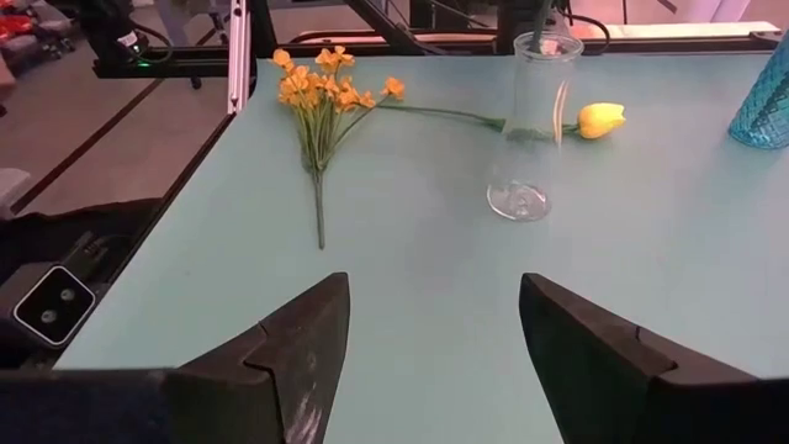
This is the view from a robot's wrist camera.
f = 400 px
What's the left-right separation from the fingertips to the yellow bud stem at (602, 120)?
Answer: right by 197 millimeters
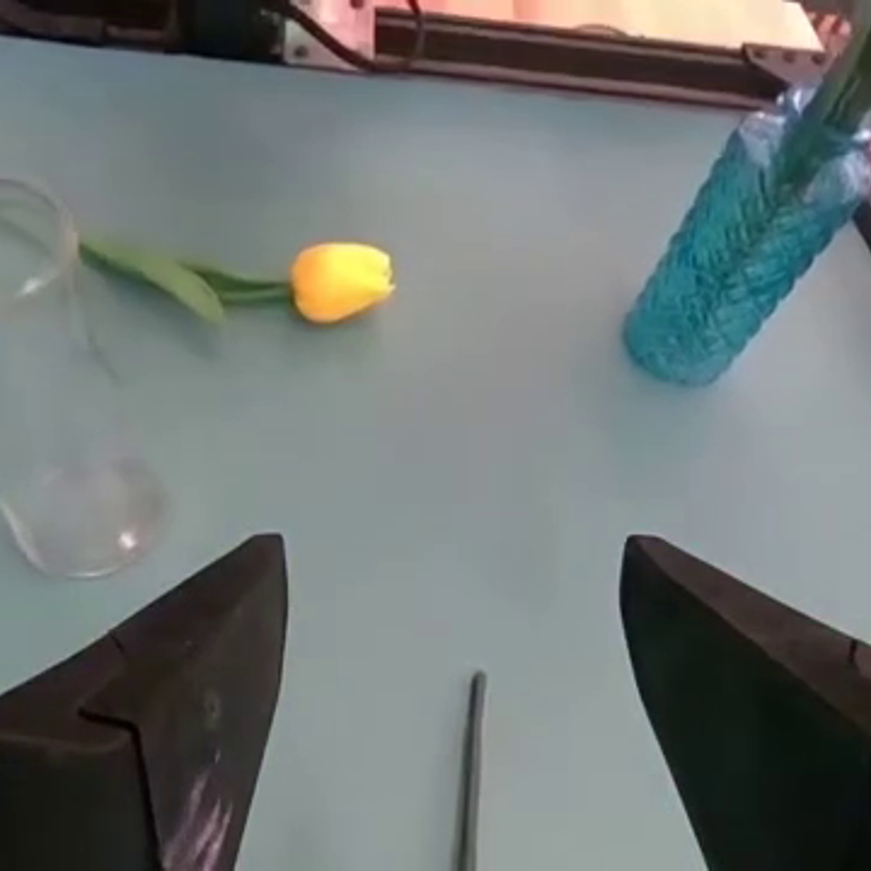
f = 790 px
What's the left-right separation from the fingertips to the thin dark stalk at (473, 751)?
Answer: right by 18 millimeters
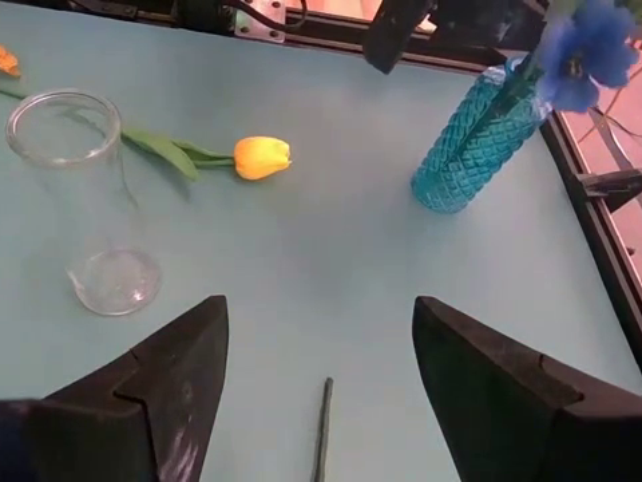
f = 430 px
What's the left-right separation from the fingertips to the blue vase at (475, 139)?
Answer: right by 129 millimeters
